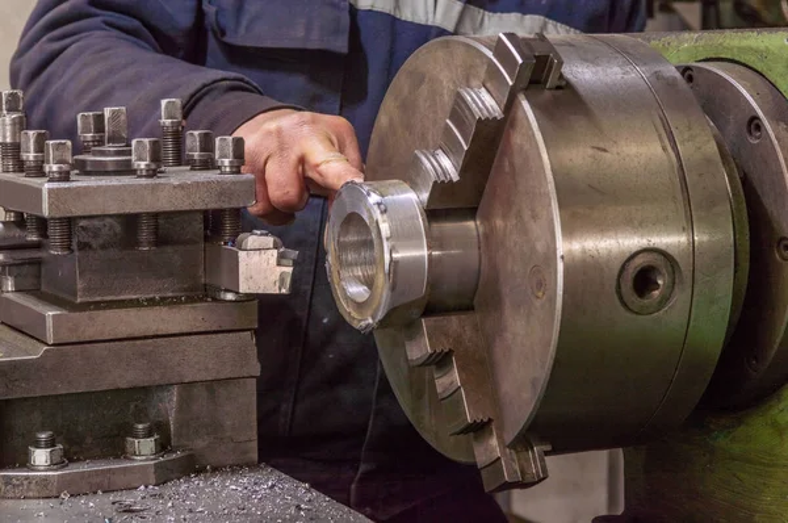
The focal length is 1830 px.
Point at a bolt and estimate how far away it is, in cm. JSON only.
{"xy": [58, 175], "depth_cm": 132.1}
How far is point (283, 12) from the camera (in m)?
1.875
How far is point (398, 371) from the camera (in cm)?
137.3
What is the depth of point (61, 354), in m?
1.327
